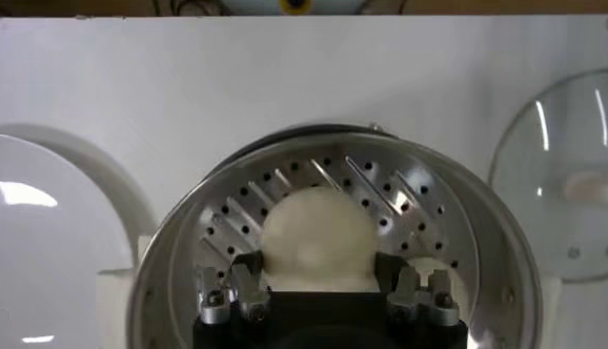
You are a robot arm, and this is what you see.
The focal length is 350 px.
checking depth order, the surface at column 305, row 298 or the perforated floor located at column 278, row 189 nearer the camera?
The surface at column 305, row 298 is in front.
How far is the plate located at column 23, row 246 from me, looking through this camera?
The depth is 43.0 cm.
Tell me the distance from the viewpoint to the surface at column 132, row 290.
The depth is 22.9 cm.
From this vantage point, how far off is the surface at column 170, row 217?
Roughly 21.8 cm.
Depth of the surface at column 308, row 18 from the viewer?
Approximately 41.1 cm.
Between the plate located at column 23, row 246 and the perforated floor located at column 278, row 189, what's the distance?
Best guess: 37.1 cm.
